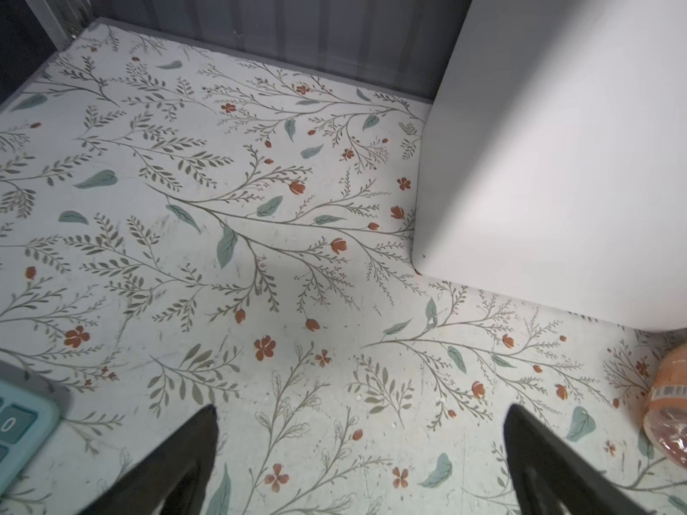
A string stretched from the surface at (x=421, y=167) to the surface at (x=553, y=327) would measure 7.8 inches.
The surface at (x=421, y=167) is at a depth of 12.3 inches.
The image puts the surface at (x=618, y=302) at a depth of 9.2 inches.
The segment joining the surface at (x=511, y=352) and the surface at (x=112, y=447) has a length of 11.8 inches.
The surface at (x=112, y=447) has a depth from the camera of 7.4 inches.
